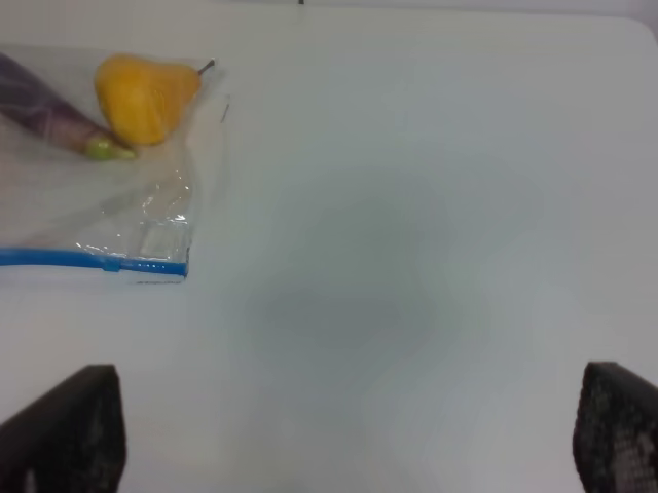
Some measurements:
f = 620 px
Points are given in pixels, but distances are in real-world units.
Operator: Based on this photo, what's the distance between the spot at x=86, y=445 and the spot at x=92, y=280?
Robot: Approx. 39.0 centimeters
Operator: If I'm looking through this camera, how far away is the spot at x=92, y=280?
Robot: Approx. 46.9 centimeters
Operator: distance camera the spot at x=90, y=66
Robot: Approx. 61.8 centimeters
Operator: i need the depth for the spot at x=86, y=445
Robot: Approx. 10.5 centimeters
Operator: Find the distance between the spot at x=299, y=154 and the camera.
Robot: Approx. 55.3 centimeters
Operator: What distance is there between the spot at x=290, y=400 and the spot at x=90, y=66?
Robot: Approx. 40.6 centimeters
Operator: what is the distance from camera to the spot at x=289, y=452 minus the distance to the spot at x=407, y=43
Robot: Approx. -27.3 centimeters
